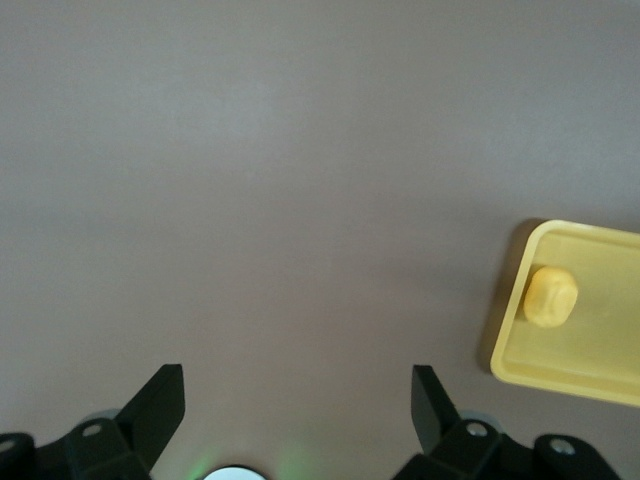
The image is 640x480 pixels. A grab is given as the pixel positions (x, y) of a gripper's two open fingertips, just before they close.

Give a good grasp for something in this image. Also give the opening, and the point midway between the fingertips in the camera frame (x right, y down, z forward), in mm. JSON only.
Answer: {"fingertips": [[519, 283], [577, 285]], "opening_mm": 84, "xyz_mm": [331, 59, 565]}

